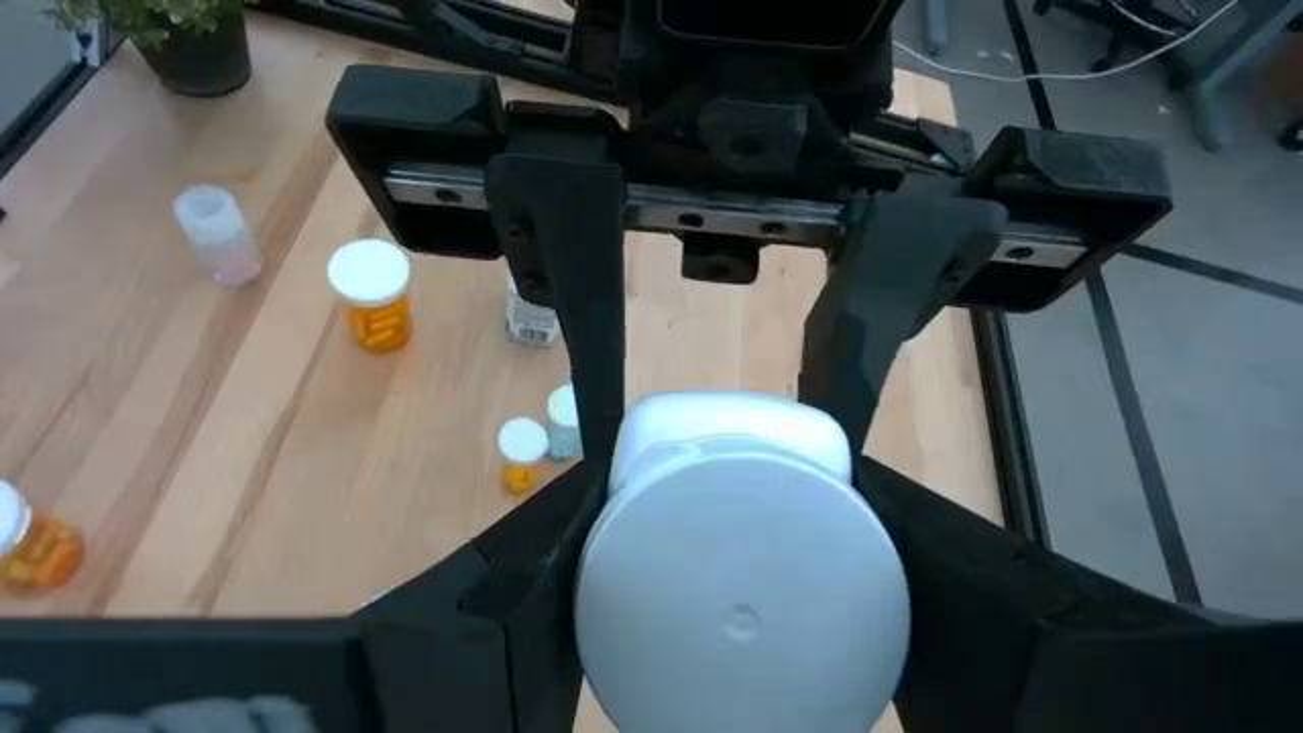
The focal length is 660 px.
A gripper closing on the white cap seen at <369, 271> needs an opening of about 0.045 m.
In camera coordinates, the small orange bottle seen at <43, 546> has a depth of 0.323 m.
